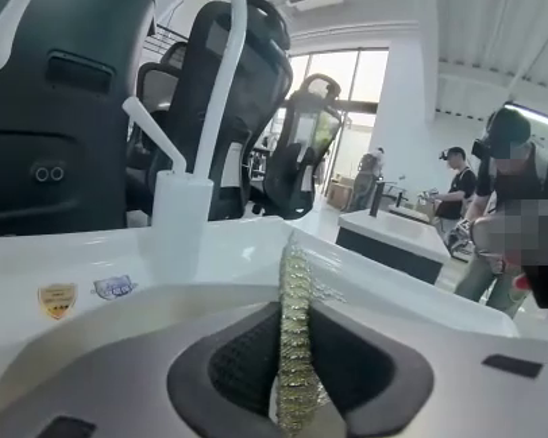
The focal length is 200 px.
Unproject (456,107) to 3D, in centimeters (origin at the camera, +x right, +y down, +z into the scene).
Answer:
(333.2, -205.4, 254.6)

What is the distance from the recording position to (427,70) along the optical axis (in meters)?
1.847

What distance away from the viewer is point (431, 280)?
21.40 inches

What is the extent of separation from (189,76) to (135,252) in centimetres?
47.3

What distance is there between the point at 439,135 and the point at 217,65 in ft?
14.273

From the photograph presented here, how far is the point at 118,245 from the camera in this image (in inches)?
8.11

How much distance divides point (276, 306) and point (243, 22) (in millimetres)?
246

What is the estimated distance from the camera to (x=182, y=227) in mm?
192

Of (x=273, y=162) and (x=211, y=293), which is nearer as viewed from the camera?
(x=211, y=293)

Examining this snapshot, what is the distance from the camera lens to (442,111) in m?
2.801

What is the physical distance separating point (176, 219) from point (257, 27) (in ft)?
2.025

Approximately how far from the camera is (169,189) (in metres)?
0.177

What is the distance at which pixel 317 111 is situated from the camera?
3.273 ft

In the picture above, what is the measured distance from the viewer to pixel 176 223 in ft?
0.617

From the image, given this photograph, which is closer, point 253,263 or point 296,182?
point 253,263

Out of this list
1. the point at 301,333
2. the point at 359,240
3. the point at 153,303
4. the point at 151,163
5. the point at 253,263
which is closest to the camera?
the point at 301,333

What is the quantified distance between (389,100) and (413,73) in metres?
0.804

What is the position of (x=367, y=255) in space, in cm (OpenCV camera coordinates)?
(33.3, 13.4, 67.5)

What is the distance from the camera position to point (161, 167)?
1.731 ft

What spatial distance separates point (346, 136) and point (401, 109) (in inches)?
58.27

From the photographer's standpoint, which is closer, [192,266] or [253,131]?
[192,266]

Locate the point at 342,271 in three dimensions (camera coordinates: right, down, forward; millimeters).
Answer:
(107, 85, 307)

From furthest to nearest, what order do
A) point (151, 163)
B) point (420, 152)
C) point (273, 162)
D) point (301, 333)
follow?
1. point (420, 152)
2. point (273, 162)
3. point (151, 163)
4. point (301, 333)
